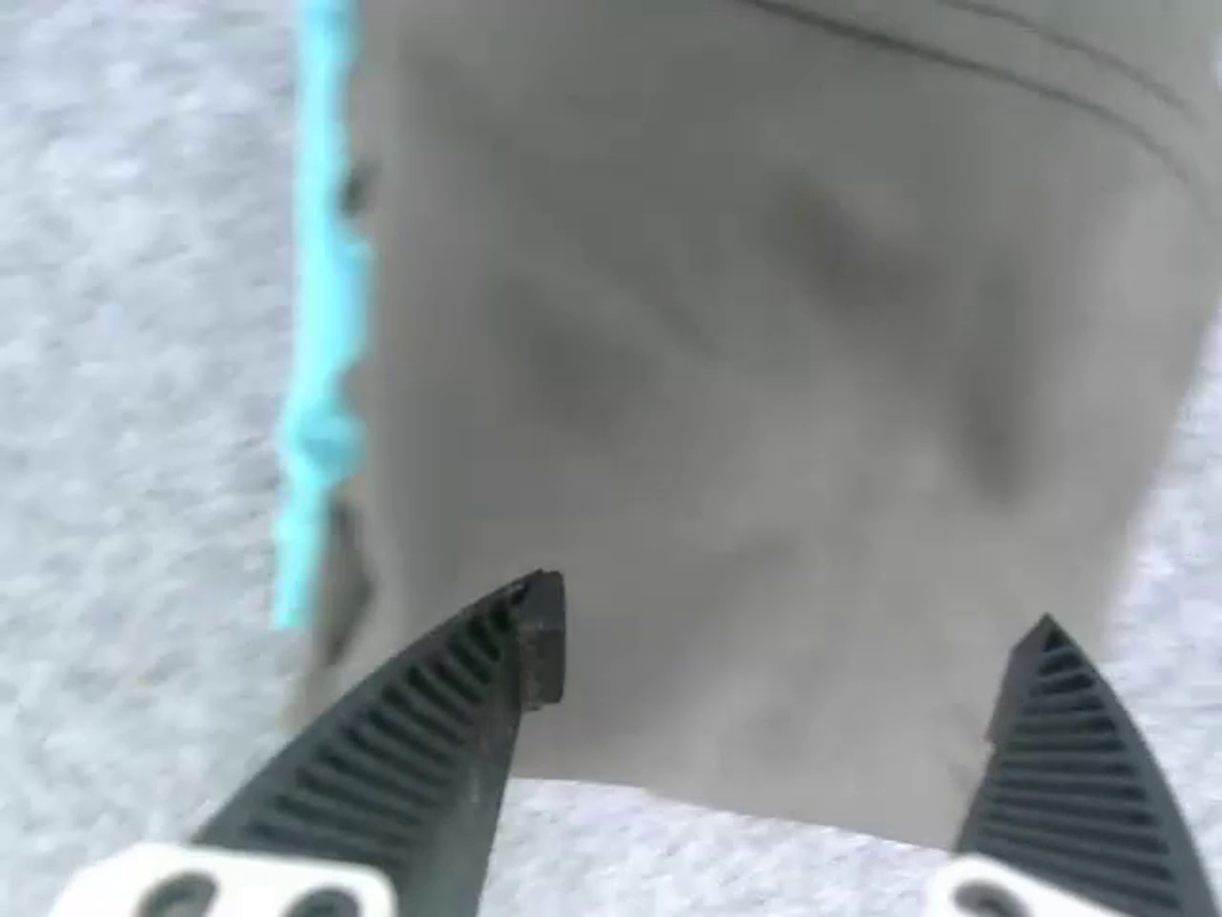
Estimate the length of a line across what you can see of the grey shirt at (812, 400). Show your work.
Actual size ≈ 17.3 cm
Edge pixels: (363, 361), (1169, 432)
Size in the image = √((1169 - 363)² + (432 - 361)²) = 809 px
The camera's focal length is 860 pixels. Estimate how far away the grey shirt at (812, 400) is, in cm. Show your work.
Depth = focal length · actual size / size in the image = 860 · 17.3 / 809 = 18.4 cm
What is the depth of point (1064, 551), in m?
0.197
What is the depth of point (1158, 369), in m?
0.186
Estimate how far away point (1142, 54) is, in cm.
16.8
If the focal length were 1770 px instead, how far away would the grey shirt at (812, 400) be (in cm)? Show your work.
Depth = focal length · actual size / size in the image = 1770 · 17.3 / 809 = 37.9 cm
